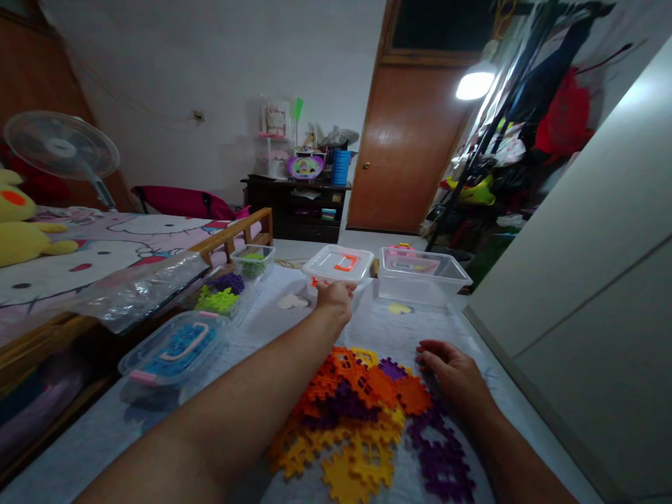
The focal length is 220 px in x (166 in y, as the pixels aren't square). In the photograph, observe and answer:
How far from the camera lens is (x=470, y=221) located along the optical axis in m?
2.041

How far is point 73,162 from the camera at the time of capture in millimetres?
1113

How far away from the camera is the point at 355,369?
33.0 cm

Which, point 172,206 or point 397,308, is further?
point 172,206

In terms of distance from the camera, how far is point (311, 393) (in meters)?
0.275

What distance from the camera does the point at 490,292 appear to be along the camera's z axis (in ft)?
3.640

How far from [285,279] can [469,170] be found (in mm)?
1211

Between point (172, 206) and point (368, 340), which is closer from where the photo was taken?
point (368, 340)

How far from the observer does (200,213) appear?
4.060 feet

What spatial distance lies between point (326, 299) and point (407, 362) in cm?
22.2

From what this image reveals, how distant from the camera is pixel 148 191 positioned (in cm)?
120.0

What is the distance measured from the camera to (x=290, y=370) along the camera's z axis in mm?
231

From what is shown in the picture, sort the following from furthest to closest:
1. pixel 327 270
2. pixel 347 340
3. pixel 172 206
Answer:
pixel 172 206 → pixel 327 270 → pixel 347 340

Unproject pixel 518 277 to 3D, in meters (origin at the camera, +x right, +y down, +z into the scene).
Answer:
(0.757, 0.142, 0.963)

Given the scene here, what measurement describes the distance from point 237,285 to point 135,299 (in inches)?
7.43

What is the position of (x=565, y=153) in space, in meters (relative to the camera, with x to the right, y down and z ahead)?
(1.348, -0.776, 1.357)

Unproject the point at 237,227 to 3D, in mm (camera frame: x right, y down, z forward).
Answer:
(-375, -125, 793)

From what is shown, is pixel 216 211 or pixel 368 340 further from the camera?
pixel 216 211

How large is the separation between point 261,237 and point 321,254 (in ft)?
2.150

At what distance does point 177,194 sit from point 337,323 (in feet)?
4.428

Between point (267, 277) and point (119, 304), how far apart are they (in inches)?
12.61

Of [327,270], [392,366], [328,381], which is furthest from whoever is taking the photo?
[327,270]

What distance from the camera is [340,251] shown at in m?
0.620
